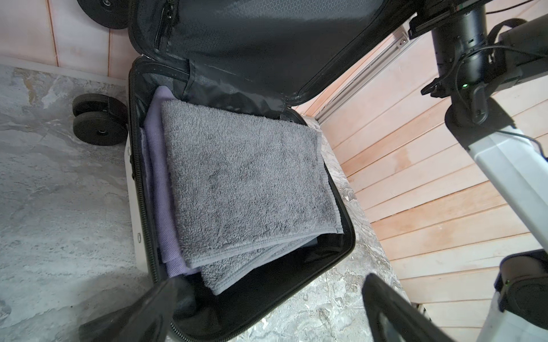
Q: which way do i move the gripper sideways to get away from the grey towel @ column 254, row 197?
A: right
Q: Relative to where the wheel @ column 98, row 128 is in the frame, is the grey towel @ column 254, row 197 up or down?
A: down
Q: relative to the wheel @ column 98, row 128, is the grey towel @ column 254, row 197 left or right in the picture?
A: right
